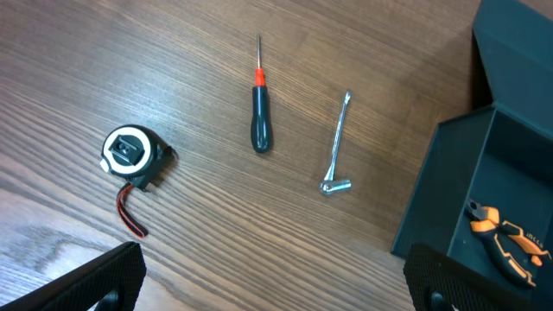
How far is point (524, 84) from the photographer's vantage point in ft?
1.104

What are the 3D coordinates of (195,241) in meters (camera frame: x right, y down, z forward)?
(-0.087, 0.091, 0.300)

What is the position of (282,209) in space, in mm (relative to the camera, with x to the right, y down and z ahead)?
(6, 60, 319)

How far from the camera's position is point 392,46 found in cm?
37.1

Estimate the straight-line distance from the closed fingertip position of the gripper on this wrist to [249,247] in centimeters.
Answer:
22.4

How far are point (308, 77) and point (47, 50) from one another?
29.1 centimetres

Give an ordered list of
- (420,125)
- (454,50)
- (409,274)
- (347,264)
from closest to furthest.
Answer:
(409,274) < (347,264) < (420,125) < (454,50)

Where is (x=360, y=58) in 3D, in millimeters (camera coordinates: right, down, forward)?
(109, -127, 361)

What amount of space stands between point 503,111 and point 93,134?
43.2 centimetres

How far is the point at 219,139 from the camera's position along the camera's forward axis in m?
0.318

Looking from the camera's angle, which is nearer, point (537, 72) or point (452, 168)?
point (452, 168)

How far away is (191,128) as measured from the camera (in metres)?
0.315

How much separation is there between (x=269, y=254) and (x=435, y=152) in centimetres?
23.1

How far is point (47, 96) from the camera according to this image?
29.5 cm

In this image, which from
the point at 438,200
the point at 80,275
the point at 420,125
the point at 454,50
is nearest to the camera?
the point at 80,275

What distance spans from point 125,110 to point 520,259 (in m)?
0.508

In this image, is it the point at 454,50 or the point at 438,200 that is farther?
the point at 454,50

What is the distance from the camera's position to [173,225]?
0.299 metres

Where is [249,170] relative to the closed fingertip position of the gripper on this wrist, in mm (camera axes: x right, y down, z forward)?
(-30, -17, 224)

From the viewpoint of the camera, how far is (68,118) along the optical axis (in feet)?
0.970

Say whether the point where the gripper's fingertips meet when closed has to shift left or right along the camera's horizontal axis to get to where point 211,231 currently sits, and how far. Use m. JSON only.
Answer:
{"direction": "left", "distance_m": 0.070}

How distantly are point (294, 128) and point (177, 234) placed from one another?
0.577ft

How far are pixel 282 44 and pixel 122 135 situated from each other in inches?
8.31

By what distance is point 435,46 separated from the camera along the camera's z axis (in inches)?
15.02

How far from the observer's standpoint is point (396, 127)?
35.5 centimetres

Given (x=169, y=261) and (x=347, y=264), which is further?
(x=347, y=264)

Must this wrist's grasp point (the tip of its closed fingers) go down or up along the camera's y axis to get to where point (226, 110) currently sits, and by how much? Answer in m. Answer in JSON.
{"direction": "up", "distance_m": 0.087}
